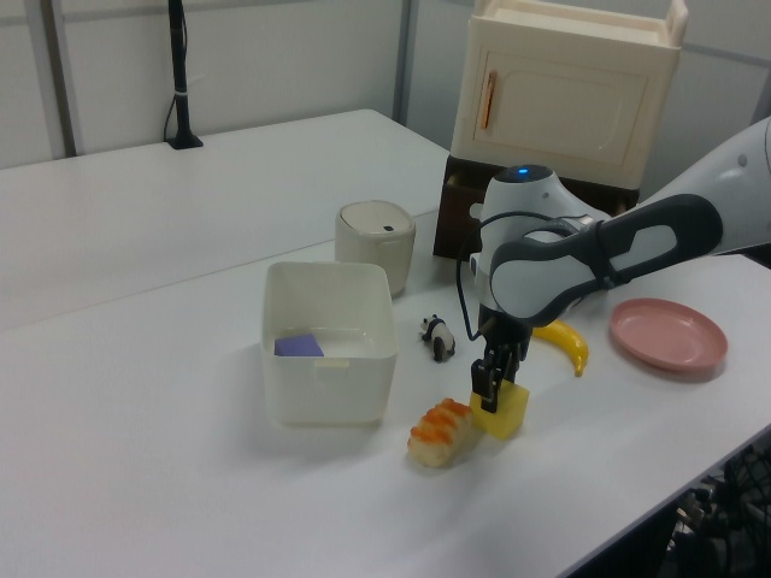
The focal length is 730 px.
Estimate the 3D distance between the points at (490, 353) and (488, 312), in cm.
6.2
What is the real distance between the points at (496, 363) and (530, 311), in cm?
21.7
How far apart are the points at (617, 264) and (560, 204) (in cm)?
15.4
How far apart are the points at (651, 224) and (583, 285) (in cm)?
9.5
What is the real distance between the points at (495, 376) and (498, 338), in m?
0.067
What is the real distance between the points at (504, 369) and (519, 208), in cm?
24.5
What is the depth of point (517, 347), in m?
1.007
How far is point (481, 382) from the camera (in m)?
0.977
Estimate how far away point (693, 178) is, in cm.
66.3
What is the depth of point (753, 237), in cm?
65.4
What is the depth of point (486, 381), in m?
0.969
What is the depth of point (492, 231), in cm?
88.6
